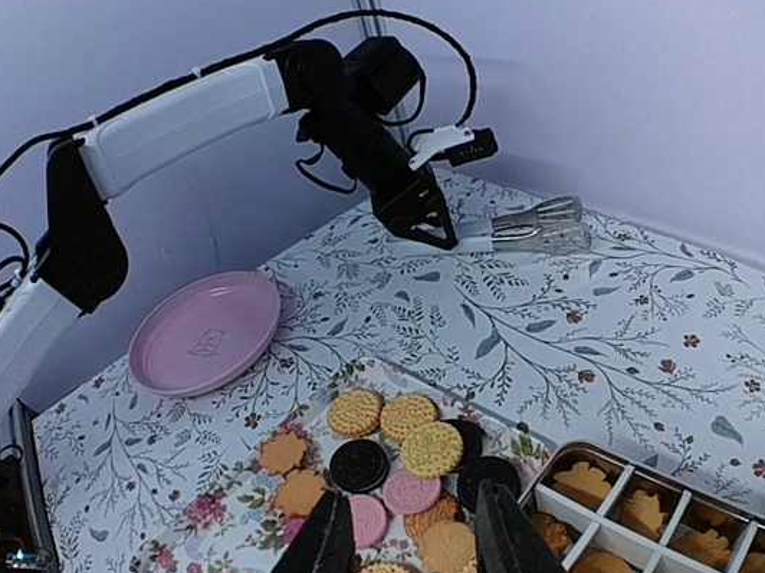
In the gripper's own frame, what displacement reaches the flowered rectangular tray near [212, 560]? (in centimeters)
15.2 centimeters to the left, 25.8 centimeters down, 11.8 centimeters forward
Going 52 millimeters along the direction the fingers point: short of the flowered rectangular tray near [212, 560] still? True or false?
true
